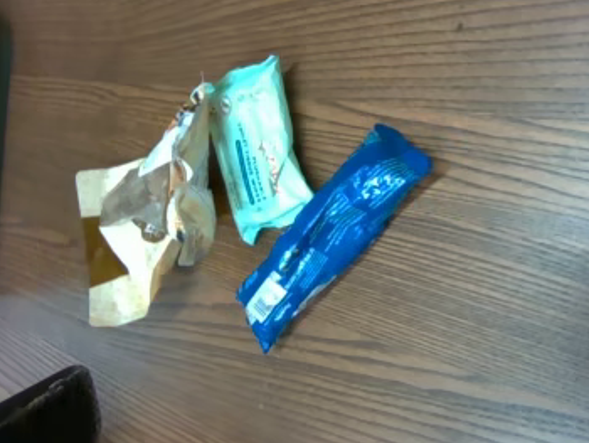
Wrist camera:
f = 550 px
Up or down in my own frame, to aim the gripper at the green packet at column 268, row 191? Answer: down
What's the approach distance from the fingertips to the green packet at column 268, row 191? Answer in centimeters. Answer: 29.6
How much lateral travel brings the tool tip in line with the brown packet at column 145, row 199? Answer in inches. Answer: left: 6.3
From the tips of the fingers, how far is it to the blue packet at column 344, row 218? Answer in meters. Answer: 0.260
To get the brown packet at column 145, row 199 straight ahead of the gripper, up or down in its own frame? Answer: down
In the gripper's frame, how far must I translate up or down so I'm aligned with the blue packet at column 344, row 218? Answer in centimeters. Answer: down: 8.8
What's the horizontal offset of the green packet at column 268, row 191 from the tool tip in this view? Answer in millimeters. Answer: left: 66
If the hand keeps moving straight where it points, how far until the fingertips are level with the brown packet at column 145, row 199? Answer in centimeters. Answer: 29.7
